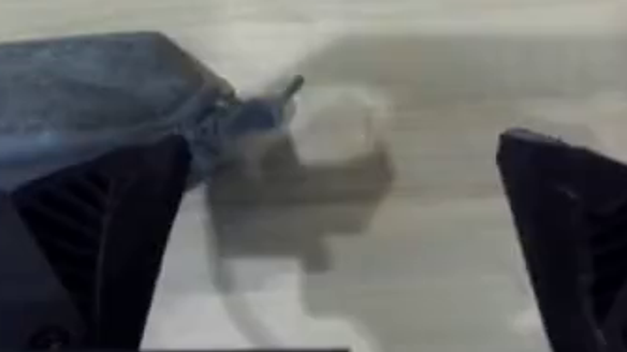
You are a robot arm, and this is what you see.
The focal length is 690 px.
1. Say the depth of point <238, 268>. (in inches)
About 13.4 inches from the camera.
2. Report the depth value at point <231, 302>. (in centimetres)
Approximately 34.1 centimetres.
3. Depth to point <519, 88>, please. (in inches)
12.9 inches or so.
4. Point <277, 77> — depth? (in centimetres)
Maybe 33.0 centimetres.
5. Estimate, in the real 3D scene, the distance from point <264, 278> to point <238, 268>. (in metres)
Around 0.013 metres, point to point.
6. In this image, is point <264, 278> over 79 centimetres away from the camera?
No
